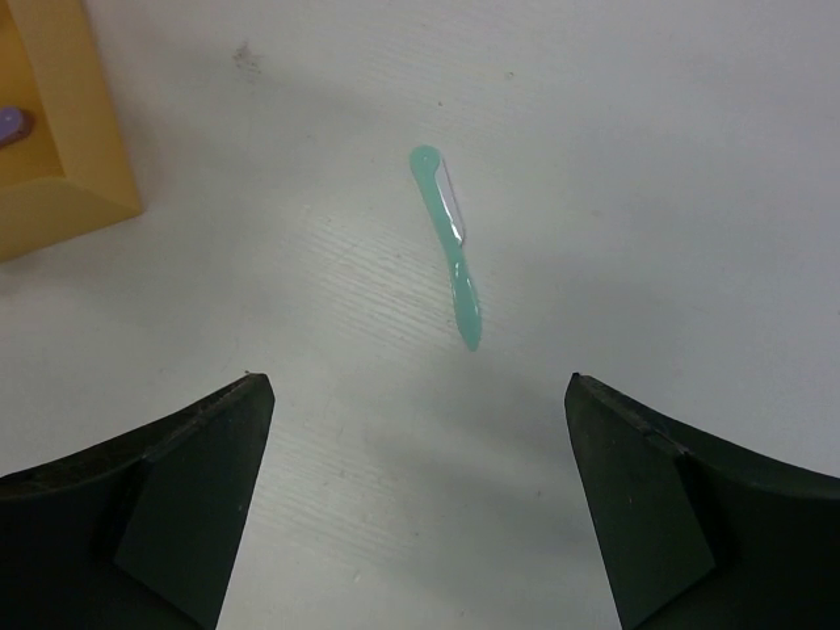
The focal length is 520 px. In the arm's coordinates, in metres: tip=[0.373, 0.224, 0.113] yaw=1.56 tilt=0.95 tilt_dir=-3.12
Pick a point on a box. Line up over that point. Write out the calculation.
Box: at (68, 187)
Where the gripper would land: (427, 376)
Gap right in the picture ≈ -0.148 m
Gap up in the picture ≈ 0.080 m
Picture right, in the arm's axes = (cos(yaw), sin(yaw)) = (cos(1.56), sin(1.56)) = (0.011, 1.000)
Picture up, in the arm's axes = (-sin(yaw), cos(yaw)) = (-1.000, 0.011)
Move = gap right × picture right + gap up × picture up = -0.148 × (0.011, 1.000) + 0.080 × (-1.000, 0.011) = (-0.082, -0.147) m
Target = tip + move = (0.373, 0.224) + (-0.082, -0.147) = (0.291, 0.077) m
Distance to move = √((-0.082)² + (-0.147)²) = 0.168 m
Already lined up (within 0.02 m)? 0.168 ≥ 0.02, so no
